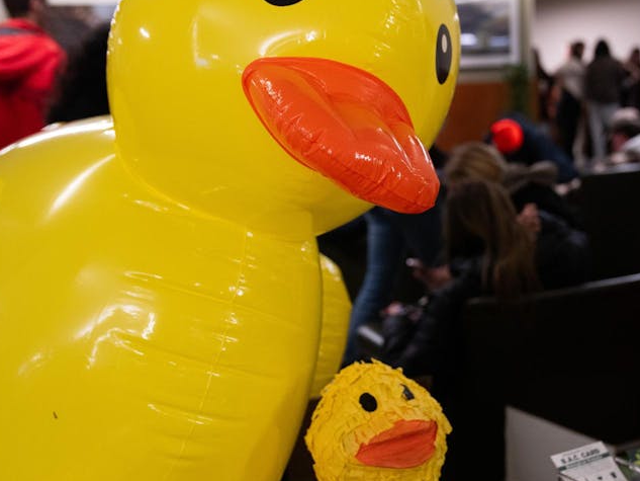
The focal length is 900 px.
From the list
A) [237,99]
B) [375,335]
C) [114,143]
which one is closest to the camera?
[237,99]

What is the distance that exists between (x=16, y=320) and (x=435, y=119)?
492 millimetres

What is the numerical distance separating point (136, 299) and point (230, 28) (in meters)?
0.29

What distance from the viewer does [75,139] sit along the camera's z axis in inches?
42.9

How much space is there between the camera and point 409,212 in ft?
2.77

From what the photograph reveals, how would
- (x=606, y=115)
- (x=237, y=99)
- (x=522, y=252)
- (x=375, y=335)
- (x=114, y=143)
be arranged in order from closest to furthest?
(x=237, y=99) < (x=114, y=143) < (x=522, y=252) < (x=375, y=335) < (x=606, y=115)

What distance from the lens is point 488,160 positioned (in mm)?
2536

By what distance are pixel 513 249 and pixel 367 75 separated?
1.39 m

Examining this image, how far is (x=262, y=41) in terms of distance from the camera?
34.6 inches

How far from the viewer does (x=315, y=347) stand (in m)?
1.04

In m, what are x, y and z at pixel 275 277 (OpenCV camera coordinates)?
(-0.05, 0.04, 0.99)

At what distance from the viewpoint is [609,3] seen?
1265 cm

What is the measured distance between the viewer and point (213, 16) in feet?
2.93

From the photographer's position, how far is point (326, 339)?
124 centimetres

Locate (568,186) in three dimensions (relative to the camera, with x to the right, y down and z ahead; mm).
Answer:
(1083, -234, 3863)

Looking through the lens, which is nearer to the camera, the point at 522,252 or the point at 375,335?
the point at 522,252

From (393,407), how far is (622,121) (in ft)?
16.0

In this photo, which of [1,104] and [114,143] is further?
[1,104]

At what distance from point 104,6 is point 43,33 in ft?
20.0

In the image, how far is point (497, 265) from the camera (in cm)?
217

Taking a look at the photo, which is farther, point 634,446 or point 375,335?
point 375,335

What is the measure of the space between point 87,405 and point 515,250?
1462mm

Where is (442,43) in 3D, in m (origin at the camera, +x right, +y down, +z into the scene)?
(0.13, -0.21, 0.97)
